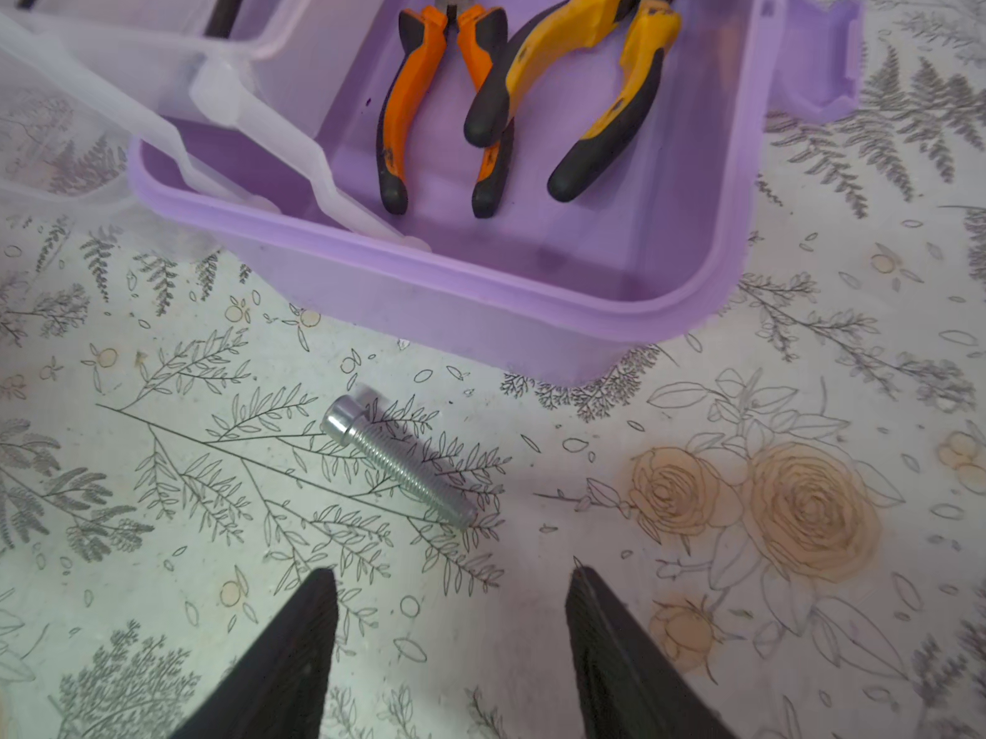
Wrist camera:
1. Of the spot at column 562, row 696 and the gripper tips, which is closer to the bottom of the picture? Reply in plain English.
The spot at column 562, row 696 is nearer the bottom of the picture than the gripper tips.
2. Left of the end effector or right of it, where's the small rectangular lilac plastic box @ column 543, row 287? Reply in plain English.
In this image, the small rectangular lilac plastic box @ column 543, row 287 sits on the gripper's right.
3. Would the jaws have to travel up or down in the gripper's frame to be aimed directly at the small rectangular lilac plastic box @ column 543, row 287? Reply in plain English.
In gripper coordinates, the vertical direction toward the small rectangular lilac plastic box @ column 543, row 287 is up.
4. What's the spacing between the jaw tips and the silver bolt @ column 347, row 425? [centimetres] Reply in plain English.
Straight-line range from the fingertips to the silver bolt @ column 347, row 425: 6.7 centimetres.
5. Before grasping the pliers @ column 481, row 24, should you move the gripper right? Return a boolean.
True
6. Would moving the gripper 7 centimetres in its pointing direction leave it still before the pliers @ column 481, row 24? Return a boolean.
True
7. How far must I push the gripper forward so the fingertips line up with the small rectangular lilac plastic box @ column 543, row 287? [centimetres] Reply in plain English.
The forward offset of the small rectangular lilac plastic box @ column 543, row 287 from the gripper's fingertips along the gripper's pointing direction is 2.2 centimetres.
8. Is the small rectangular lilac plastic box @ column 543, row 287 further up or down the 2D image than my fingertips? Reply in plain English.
The small rectangular lilac plastic box @ column 543, row 287 is further up in the 2D image.
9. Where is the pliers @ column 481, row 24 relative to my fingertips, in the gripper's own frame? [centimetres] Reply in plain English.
The fingertips will meet the pliers @ column 481, row 24 after a gripper-frame move of 1.5 centimetres to the right, 12.5 centimetres up and 15.7 centimetres forward.
